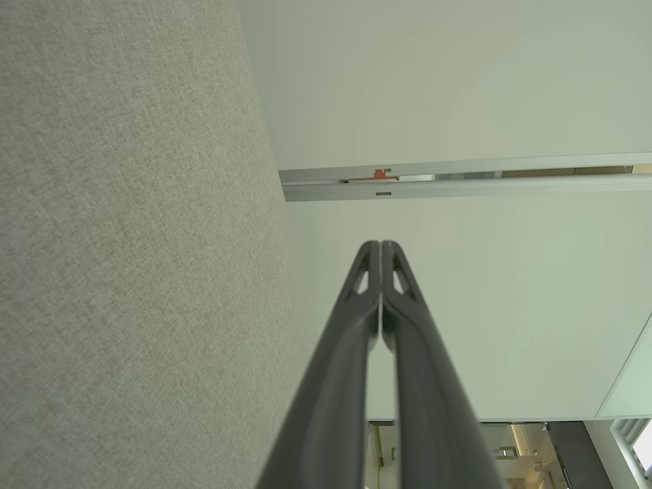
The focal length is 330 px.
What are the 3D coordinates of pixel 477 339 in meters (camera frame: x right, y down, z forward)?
(0.451, 0.283, 0.944)

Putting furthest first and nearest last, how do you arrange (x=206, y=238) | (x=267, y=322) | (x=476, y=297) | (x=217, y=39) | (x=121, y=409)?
(x=476, y=297) → (x=267, y=322) → (x=217, y=39) → (x=206, y=238) → (x=121, y=409)

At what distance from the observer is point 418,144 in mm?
671

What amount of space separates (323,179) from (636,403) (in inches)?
50.47

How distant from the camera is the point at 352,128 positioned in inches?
26.71

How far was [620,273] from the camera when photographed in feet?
2.48

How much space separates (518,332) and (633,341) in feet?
1.12

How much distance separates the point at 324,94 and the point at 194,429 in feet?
1.96

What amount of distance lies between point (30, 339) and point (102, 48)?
0.468 ft

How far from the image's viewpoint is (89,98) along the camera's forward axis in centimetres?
17.0

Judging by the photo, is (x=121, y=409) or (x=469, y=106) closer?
(x=121, y=409)

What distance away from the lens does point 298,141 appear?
713 millimetres

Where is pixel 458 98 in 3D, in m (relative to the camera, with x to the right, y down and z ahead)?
(0.258, -0.286, 0.610)

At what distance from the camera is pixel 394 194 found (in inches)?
29.25

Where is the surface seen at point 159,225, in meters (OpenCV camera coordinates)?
(-0.100, -0.012, 0.214)

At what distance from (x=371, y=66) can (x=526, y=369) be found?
1.00m

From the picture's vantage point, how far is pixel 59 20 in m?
0.15

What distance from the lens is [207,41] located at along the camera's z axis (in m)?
0.27

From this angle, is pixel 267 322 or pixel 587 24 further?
pixel 587 24

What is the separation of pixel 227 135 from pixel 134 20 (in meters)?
0.11

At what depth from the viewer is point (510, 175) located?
67.8 cm

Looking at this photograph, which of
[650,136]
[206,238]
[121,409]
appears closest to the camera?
[121,409]

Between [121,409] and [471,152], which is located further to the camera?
[471,152]
